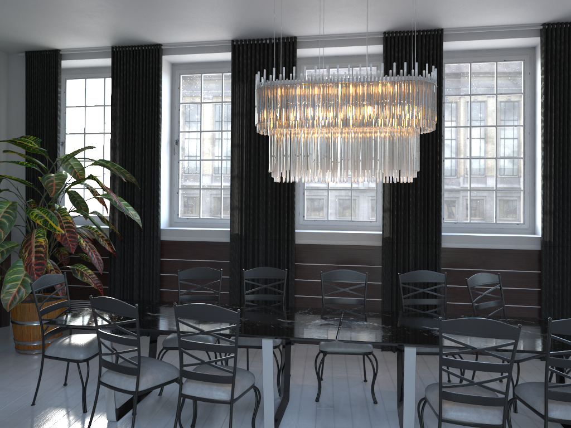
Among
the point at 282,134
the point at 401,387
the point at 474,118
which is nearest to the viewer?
the point at 282,134

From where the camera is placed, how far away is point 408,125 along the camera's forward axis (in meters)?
3.30

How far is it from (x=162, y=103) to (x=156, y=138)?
46 centimetres

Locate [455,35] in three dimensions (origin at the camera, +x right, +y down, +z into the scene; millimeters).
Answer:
(1749, -1632, 5073)

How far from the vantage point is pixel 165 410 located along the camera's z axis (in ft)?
11.9

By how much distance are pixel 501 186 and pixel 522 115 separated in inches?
31.3

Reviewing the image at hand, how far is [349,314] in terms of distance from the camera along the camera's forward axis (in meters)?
3.71

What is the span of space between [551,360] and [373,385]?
1.49 meters

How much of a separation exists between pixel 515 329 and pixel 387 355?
2.60m

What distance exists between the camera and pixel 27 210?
4591 millimetres

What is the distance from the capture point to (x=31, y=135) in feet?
19.4

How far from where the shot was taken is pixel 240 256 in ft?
17.8

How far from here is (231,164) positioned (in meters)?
5.41

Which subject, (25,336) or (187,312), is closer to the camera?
(187,312)

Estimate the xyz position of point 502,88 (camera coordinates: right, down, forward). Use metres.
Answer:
(2.34, -1.14, 5.32)

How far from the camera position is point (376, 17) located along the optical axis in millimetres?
4726

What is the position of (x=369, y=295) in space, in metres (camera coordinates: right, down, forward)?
(0.89, 1.07, 5.20)

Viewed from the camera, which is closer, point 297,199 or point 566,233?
point 566,233

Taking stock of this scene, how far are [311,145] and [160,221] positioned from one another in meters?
2.82

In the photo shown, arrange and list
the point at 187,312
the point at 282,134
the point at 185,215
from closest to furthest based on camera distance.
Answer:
the point at 187,312 → the point at 282,134 → the point at 185,215

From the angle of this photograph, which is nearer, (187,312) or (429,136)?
(187,312)

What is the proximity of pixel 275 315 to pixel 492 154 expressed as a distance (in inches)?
124

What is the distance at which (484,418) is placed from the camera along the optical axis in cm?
260
